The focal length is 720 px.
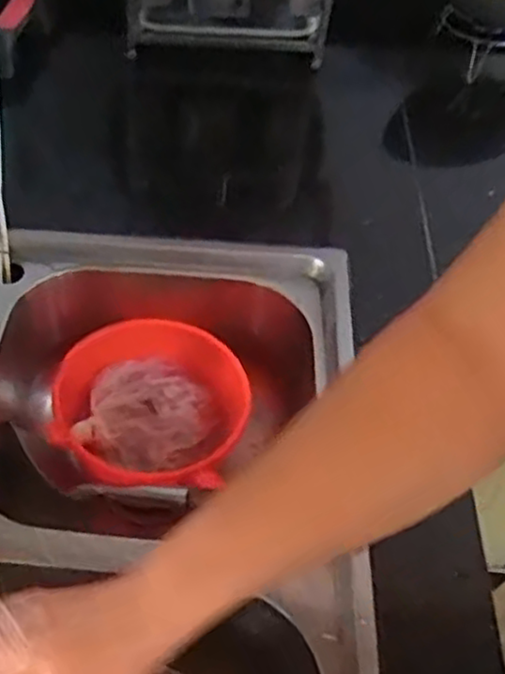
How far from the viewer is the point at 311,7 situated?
0.994 m

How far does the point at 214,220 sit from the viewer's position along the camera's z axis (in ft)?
3.863

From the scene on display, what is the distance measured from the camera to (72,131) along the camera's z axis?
3.491ft

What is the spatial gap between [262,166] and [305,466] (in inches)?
32.70

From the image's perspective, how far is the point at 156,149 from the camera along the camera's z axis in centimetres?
109.7

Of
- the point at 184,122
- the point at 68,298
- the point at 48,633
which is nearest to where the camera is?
the point at 48,633

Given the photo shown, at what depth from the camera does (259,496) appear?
360mm

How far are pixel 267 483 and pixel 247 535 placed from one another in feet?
0.093

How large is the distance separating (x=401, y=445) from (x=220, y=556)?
0.104 metres

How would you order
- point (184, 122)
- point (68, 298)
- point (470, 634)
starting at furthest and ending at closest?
1. point (184, 122)
2. point (68, 298)
3. point (470, 634)

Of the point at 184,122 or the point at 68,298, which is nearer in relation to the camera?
the point at 68,298

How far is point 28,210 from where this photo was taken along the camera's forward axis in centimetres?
108.6

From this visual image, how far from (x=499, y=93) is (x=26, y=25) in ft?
2.096

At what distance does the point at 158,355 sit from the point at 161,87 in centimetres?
44.5

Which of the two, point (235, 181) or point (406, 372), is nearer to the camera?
point (406, 372)

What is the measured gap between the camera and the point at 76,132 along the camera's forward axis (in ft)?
3.500

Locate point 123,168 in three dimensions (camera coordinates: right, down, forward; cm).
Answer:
(-20.1, -25.3, 110.7)

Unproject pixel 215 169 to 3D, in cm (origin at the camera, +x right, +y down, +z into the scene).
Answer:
(-6.3, -25.1, 112.8)

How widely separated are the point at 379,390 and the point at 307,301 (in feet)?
1.290

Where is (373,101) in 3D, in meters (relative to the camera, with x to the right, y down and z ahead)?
(0.174, -0.351, 1.170)

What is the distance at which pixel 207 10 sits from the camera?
95.9 cm

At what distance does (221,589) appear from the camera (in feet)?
1.137

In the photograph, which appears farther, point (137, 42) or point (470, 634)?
point (137, 42)
